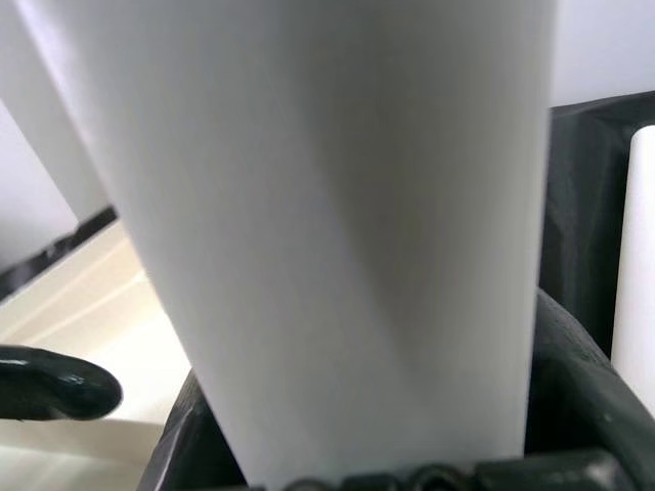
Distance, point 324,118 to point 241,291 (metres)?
0.024 m

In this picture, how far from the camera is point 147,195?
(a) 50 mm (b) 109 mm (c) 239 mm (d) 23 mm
a

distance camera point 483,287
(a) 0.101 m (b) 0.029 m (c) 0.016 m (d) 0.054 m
d

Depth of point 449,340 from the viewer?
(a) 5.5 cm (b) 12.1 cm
a

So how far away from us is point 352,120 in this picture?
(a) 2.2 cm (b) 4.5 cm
b

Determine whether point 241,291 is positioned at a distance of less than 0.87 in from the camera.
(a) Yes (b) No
b

